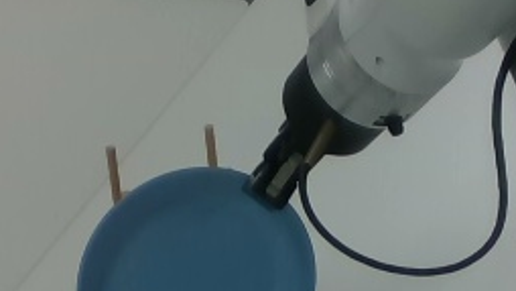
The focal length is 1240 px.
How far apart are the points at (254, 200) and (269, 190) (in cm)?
9.1
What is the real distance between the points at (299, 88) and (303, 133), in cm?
3.1
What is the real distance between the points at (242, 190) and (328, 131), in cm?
15.2
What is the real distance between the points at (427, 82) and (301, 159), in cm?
13.3
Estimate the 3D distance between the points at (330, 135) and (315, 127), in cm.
1.1
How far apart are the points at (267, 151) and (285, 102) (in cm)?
6.5
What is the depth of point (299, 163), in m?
0.864
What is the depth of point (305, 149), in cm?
85.0
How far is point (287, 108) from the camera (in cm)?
84.3
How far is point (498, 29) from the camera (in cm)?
71.1
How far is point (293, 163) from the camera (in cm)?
86.5
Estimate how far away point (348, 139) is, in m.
0.829
